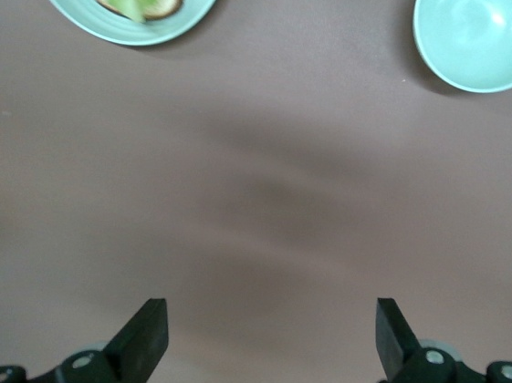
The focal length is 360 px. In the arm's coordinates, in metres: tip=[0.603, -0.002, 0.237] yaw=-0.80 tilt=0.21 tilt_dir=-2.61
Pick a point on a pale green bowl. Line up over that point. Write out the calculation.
Pale green bowl: pixel (494, 11)
Spot straight below the gripper: (296, 165)
Gap right in the image ≈ 0.194 m
Gap up in the image ≈ 0.156 m
Image right, in the arm's axes = (cos(yaw), sin(yaw)) = (cos(-0.80), sin(-0.80)) = (0.697, -0.717)
Image up, in the arm's axes = (-sin(yaw), cos(yaw)) = (0.717, 0.697)
Move = gap right × image right + gap up × image up = 0.194 × (0.697, -0.717) + 0.156 × (0.717, 0.697) = (0.247, -0.030) m
New position = tip + move = (0.603, -0.002) + (0.247, -0.030) = (0.850, -0.032) m
Distance to move = √(0.247² + (-0.030)²) = 0.249 m
Lined up already (within 0.02 m)? 0.249 ≥ 0.02, so no
